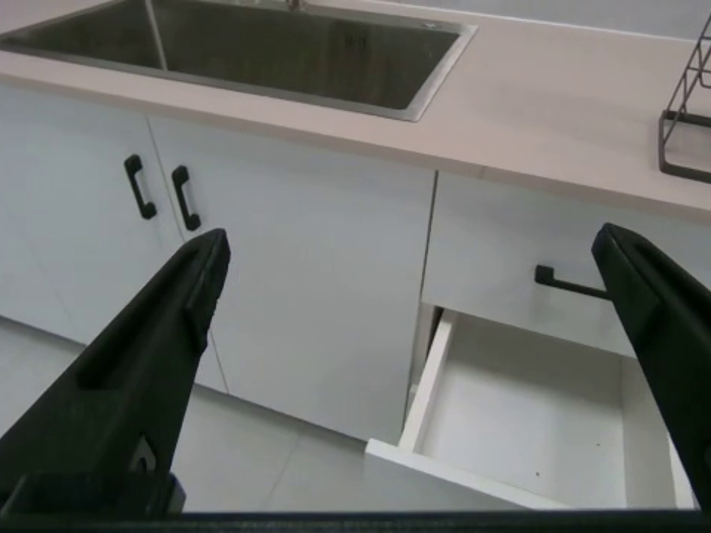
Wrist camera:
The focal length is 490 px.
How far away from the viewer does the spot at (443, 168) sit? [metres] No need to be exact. It's roughly 0.52 m from the lens.
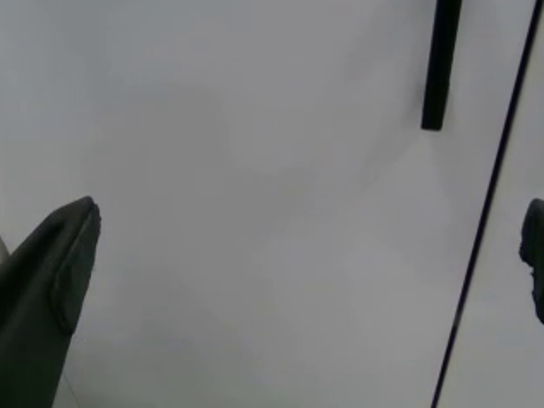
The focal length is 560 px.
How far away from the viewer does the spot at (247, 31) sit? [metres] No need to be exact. It's roughly 0.31 m from the lens.
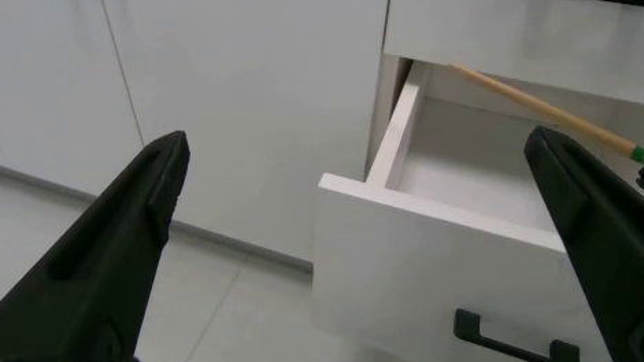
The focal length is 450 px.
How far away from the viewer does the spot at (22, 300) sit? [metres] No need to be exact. It's roughly 0.08 m from the lens.
